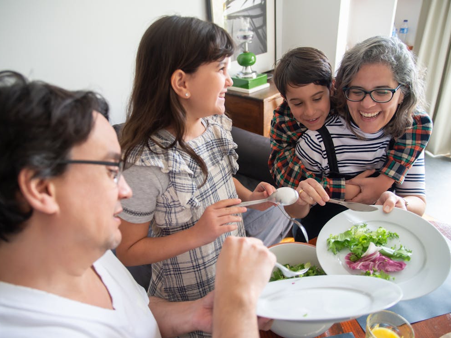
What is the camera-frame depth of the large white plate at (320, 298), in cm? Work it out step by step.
Opposite edges: (258, 297), (402, 297)
Real size across the view ≈ 32.3 cm
Size in pixels = 402 - 258 = 144 px
Focal length ≈ 290 px
Depth = focal length × real size / size in pixels = 290 × 32.3 / 144 = 65.0 cm
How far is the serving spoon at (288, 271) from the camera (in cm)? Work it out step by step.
Opposite edges: (275, 264), (309, 269)
Real size across the view ≈ 9.4 cm
Size in pixels = √((309 - 275)² + (269 - 264)²) = 34 px
Depth = focal length × real size / size in pixels = 290 × 9.4 / 34 = 80.2 cm
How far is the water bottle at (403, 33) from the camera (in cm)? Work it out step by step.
Opposite edges: (407, 19), (401, 40)
Real size across the view ≈ 26.6 cm
Size in pixels = √((407 - 401)² + (40 - 19)²) = 22 px
Depth = focal length × real size / size in pixels = 290 × 26.6 / 22 = 350.6 cm
